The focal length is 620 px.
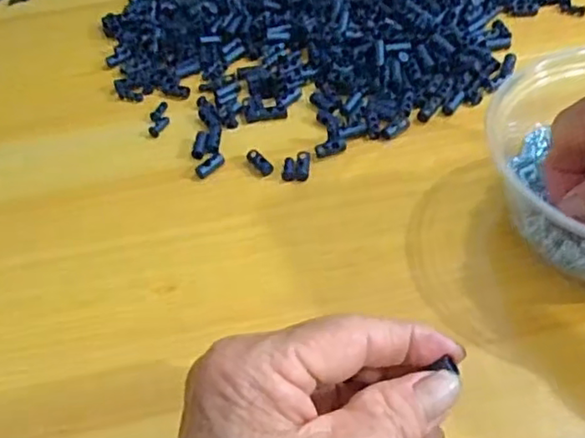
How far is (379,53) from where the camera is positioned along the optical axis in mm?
410

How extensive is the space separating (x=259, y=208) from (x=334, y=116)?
82 mm

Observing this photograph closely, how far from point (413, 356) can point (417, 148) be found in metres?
0.178

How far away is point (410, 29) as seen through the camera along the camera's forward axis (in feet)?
1.376

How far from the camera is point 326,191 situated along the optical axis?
13.93 inches

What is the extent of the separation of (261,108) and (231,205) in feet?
0.260

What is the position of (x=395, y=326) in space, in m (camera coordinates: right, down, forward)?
(0.035, 0.037, 0.212)

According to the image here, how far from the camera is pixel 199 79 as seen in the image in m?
0.422

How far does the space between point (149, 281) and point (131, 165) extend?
0.089 m

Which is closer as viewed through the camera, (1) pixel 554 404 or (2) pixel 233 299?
(1) pixel 554 404

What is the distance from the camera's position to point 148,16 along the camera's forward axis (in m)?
0.460

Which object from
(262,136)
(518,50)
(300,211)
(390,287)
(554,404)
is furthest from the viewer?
(518,50)

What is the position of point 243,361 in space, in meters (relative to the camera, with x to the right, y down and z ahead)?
(-0.015, 0.043, 0.189)

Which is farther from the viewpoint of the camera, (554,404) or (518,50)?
(518,50)

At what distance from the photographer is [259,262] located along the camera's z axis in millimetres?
329

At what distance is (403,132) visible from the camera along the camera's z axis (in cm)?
37.8

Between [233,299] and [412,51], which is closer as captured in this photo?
[233,299]

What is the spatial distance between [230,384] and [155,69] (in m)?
0.296

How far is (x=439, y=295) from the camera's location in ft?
1.005

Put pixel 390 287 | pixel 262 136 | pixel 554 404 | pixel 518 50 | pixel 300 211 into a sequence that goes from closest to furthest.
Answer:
pixel 554 404 → pixel 390 287 → pixel 300 211 → pixel 262 136 → pixel 518 50

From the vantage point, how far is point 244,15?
448 millimetres

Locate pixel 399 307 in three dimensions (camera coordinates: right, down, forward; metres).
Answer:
(0.052, 0.043, 0.305)

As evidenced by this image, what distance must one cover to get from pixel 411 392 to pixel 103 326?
167 mm
